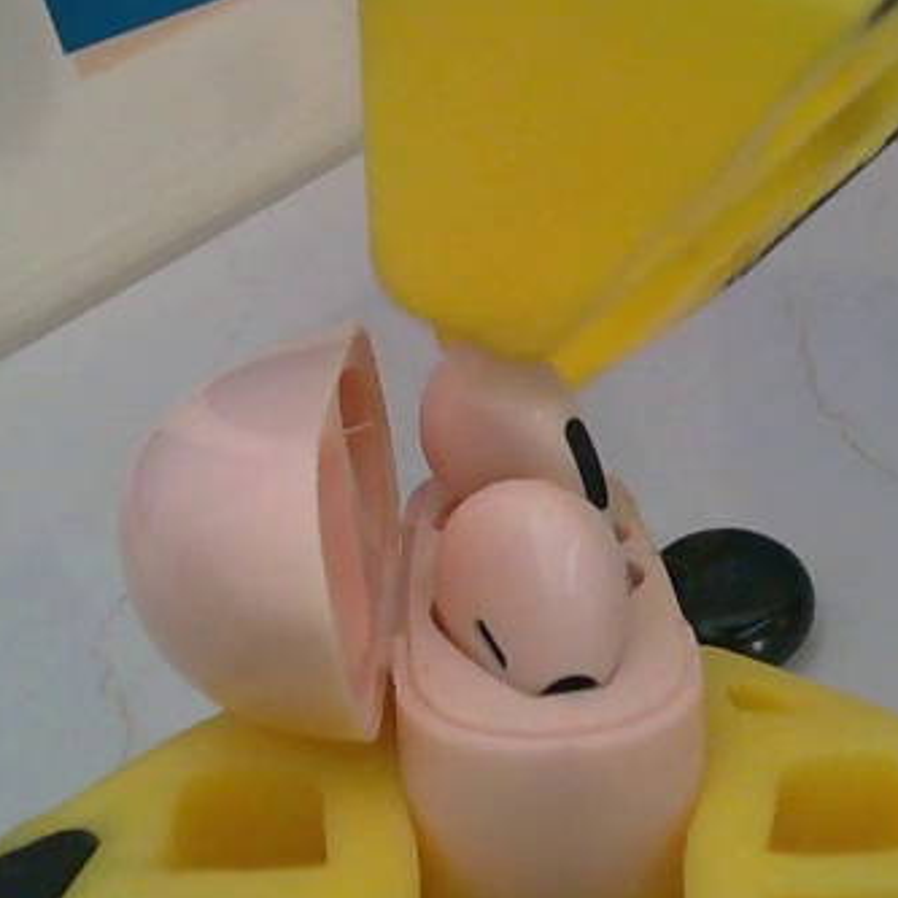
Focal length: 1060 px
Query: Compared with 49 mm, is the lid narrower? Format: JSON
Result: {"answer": true}
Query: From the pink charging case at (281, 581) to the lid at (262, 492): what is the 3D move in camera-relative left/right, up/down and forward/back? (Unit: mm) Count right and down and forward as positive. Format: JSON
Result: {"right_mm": -2, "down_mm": -5, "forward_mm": 2}
